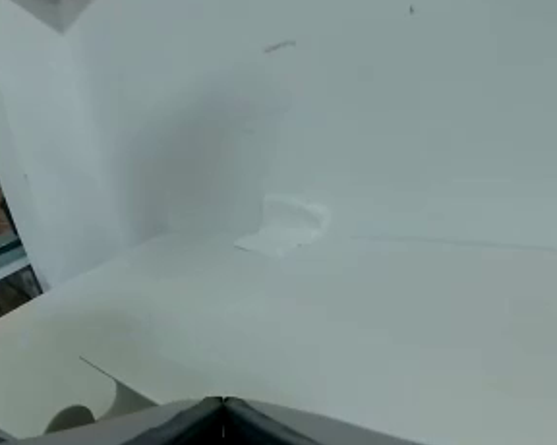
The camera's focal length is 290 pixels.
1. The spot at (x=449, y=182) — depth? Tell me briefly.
I'd estimate 13.5 inches.
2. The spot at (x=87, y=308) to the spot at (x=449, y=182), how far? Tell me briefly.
approx 19.7 inches
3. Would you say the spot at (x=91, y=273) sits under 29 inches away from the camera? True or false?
True.
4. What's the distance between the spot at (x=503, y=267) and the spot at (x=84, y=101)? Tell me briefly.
About 35.3 inches, straight-line.
